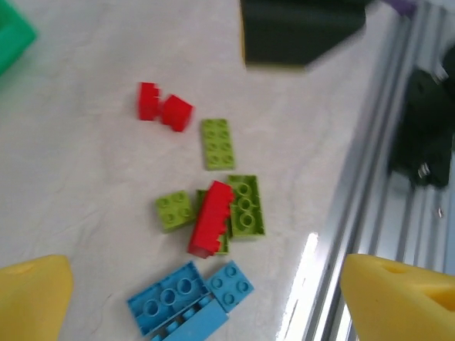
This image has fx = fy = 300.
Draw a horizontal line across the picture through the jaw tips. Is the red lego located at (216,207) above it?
yes

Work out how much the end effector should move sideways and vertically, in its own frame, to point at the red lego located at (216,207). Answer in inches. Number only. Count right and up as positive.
(+0.4, -3.4)

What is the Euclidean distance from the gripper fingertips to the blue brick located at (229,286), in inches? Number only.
7.4

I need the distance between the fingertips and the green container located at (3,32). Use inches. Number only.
14.6

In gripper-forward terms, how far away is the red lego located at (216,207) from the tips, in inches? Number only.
6.0

